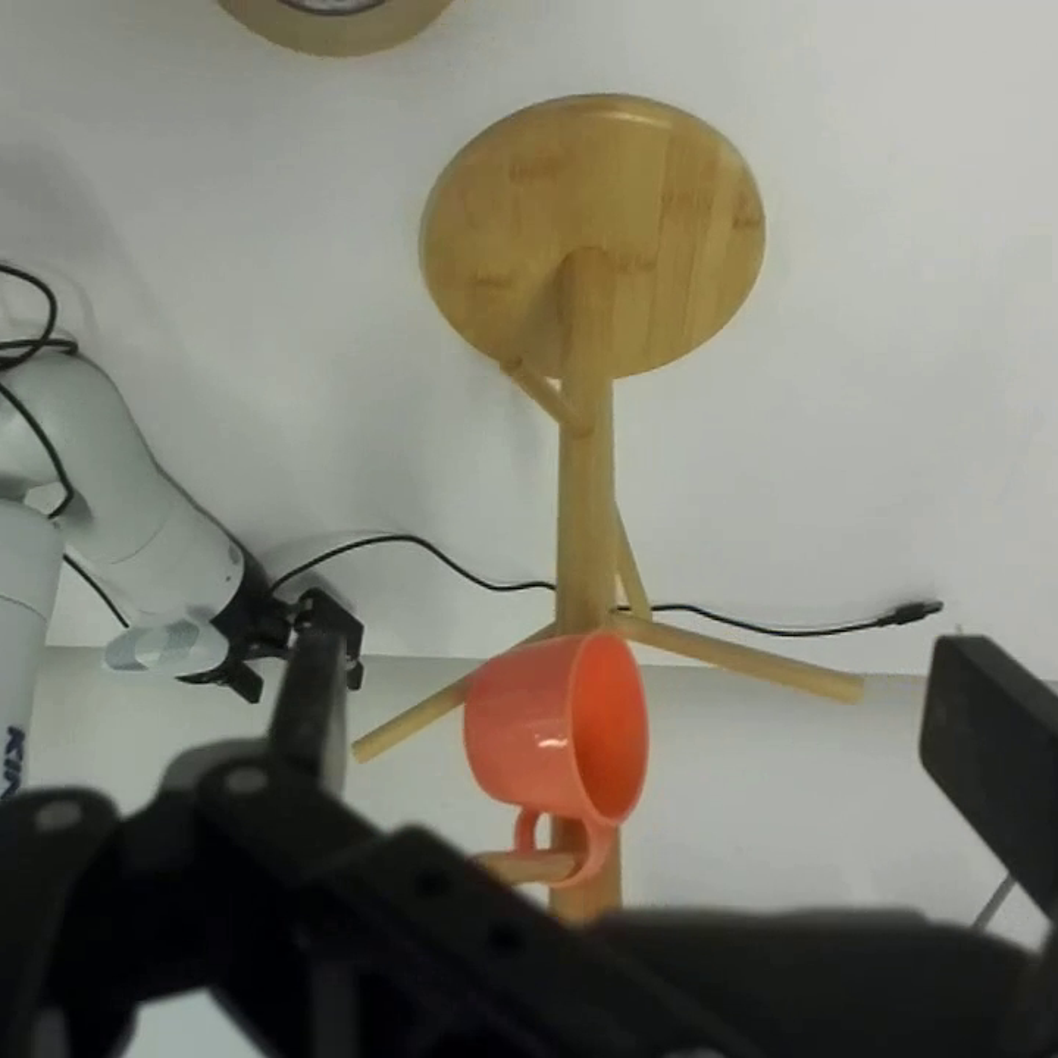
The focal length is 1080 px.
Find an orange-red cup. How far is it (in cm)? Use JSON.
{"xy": [557, 695], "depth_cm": 31.4}
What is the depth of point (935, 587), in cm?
75.2
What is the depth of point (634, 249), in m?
0.521
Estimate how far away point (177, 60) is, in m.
0.473
